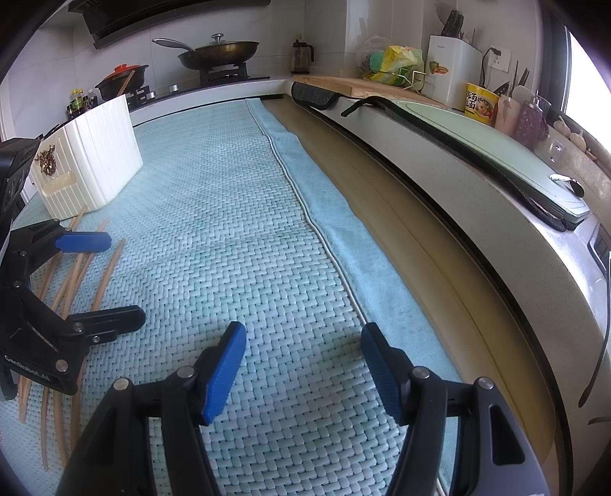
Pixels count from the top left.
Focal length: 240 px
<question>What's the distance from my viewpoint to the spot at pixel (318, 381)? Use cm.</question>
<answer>Around 10.8 centimeters</answer>
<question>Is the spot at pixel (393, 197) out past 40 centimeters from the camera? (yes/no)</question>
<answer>No</answer>
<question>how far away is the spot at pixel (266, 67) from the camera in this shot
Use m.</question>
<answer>Around 0.887 meters</answer>
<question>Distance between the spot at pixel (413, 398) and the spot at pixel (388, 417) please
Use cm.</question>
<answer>Around 4.3 centimeters</answer>
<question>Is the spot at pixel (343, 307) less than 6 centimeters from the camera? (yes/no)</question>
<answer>No</answer>
